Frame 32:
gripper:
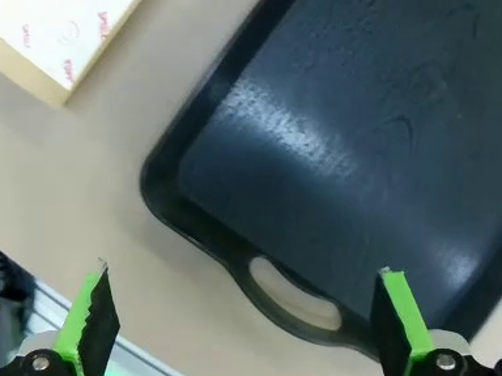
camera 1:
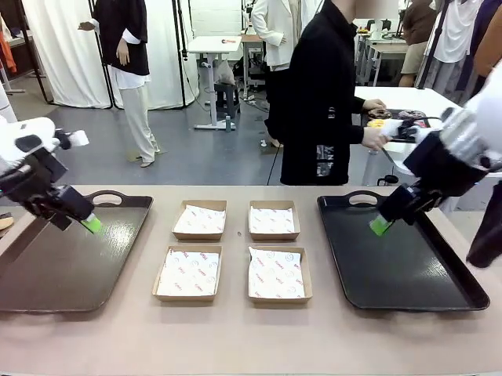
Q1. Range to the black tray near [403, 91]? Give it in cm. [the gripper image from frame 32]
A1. 32.9 centimeters

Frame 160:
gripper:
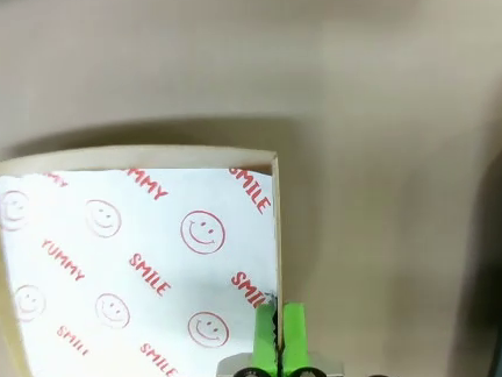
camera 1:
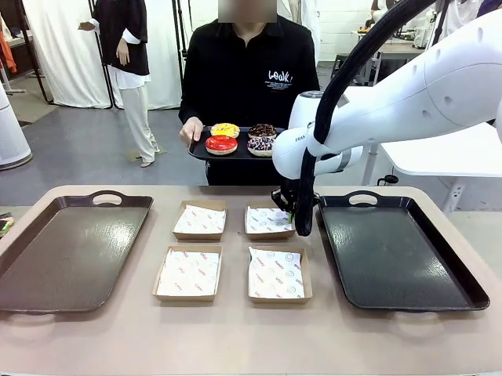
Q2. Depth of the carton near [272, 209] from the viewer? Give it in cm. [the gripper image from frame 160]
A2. 14.5 centimeters

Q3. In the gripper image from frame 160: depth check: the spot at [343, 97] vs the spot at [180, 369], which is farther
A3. The spot at [180, 369]

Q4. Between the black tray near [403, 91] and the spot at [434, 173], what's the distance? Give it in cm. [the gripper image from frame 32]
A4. 6.8 centimeters

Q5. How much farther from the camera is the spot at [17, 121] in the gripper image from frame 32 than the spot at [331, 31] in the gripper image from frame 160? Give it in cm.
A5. 18.3 centimeters

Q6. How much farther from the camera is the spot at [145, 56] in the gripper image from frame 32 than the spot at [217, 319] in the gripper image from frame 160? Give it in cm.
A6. 16.0 centimeters

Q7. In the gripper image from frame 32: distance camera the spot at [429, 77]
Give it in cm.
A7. 32.8 centimeters

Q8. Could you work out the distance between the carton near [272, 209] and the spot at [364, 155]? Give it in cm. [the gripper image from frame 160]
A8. 3.9 centimeters

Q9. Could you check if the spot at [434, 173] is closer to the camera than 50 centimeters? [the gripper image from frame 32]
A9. Yes

